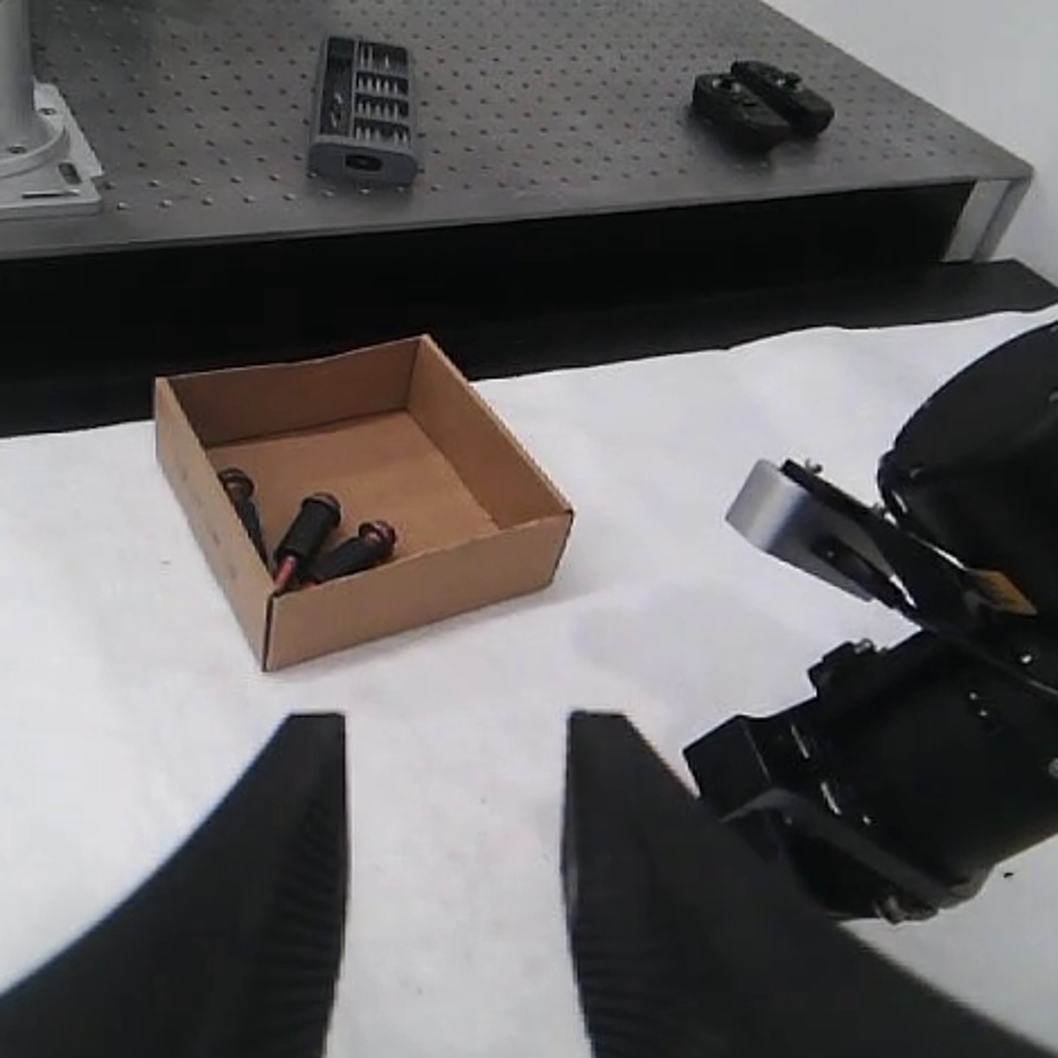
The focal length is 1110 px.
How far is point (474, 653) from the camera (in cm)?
49.5
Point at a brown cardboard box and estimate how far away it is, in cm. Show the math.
Position in the image: (411, 592)
Edges: (194, 532), (513, 435)
Span in pixels = √((513 - 194)² + (532 - 435)²) = 333 px
Real span ≈ 15.7 cm
Distance = focal length · real span / span in pixels = 1110 · 15.7 / 333 = 52.3 cm
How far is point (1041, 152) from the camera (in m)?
0.887
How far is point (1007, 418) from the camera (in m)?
0.278
